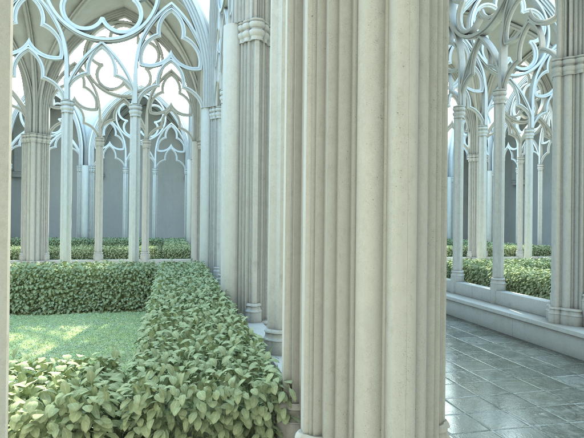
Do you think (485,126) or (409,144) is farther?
(485,126)

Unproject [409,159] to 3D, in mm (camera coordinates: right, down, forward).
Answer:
(481, -243, 2064)

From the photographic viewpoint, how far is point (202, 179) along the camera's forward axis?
10.4 m

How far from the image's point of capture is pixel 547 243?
2505cm

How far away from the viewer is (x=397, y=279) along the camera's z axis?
6.76 feet

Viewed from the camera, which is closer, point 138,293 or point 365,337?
point 365,337

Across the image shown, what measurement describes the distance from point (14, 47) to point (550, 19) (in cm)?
1269

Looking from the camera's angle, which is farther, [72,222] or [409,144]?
[72,222]

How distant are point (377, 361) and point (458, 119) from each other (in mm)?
8789

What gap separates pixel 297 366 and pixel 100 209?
12984 millimetres

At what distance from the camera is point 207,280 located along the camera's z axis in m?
6.74

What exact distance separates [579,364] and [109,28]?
982 centimetres

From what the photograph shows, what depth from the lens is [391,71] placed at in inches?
82.2

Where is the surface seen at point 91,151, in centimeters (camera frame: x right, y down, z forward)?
(-881, -297, 2223)

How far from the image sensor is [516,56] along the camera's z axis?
27.7 feet

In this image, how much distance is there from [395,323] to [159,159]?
26290mm

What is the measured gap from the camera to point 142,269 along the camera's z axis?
9.27 m

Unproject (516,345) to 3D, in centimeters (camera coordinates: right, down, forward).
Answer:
(321, 181, 722)

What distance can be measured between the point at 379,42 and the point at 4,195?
1.64 metres

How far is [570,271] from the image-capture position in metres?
6.99

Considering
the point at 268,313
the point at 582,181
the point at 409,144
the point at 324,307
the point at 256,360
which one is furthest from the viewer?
the point at 582,181

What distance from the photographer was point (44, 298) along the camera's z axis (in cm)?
883

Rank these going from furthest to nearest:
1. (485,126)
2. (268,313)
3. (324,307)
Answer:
(485,126) > (268,313) > (324,307)
